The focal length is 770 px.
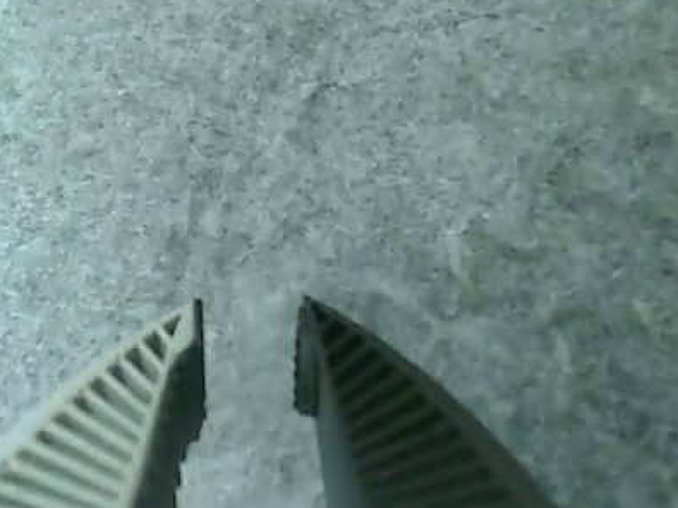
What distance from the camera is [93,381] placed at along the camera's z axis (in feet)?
0.358

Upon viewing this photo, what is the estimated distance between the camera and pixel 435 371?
17.1cm

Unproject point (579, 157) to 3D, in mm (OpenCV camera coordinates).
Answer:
(54, -22, 179)

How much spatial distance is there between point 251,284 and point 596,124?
8.6cm

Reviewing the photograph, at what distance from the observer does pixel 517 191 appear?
0.178m

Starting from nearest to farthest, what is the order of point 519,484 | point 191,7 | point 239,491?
1. point 519,484
2. point 239,491
3. point 191,7

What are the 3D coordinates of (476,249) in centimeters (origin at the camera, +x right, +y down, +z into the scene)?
(3.0, -0.1, 17.5)

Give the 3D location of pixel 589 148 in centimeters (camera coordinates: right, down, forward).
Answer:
(5.6, -2.4, 18.0)

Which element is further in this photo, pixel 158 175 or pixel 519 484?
pixel 158 175

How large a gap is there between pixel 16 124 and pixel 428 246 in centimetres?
10.3

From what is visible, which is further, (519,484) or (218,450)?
(218,450)

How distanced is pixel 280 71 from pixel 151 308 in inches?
2.50

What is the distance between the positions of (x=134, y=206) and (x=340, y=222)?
0.158 ft

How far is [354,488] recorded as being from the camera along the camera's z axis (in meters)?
0.095

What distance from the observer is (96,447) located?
9.7cm

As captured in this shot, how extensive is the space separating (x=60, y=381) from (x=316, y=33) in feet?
0.330

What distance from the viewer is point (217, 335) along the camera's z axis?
172mm

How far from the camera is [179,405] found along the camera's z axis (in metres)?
0.113

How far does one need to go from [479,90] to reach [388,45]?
0.078 feet

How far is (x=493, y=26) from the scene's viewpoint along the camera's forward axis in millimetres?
185

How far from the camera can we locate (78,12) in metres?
0.186

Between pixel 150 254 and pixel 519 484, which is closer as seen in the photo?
pixel 519 484

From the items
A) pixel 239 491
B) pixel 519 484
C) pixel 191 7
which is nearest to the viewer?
pixel 519 484
